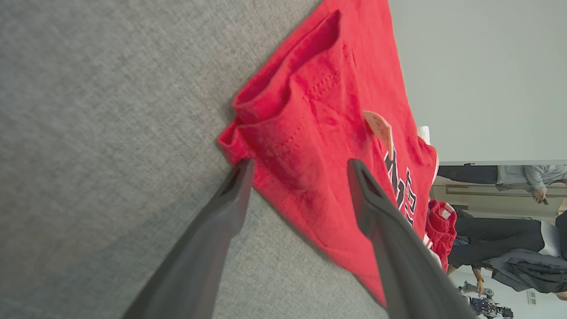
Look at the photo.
- Compared with the surface at (375, 29), is the red hem located at (321, 108) closer to the camera? Answer yes or no.
= Yes
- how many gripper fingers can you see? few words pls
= Two fingers
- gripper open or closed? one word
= Open
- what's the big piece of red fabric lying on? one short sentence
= The red fabric is lying on a grey surface.
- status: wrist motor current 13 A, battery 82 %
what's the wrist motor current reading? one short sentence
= The wrist motor current is 13 A.
